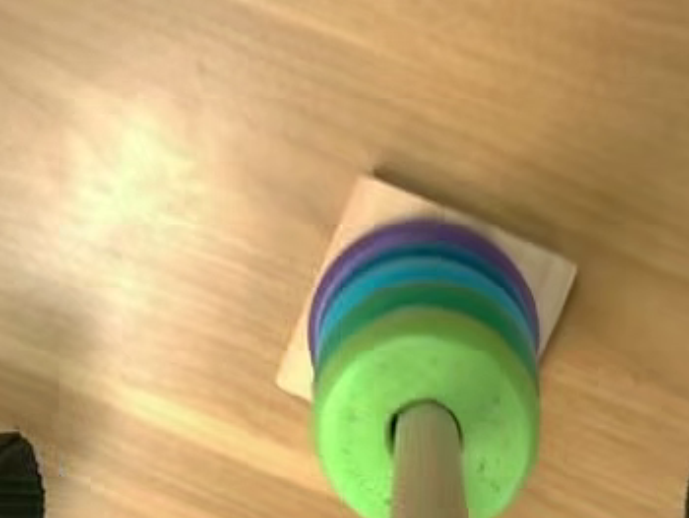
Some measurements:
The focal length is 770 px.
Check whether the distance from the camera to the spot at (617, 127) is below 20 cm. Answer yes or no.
no
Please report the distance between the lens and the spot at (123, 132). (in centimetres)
29.2
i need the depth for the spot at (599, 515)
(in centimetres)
30.0
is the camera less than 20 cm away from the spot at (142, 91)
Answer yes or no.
no
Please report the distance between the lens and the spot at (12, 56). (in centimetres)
29.1
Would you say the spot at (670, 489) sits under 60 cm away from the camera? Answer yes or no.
yes
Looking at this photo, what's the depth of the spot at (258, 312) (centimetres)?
29.9
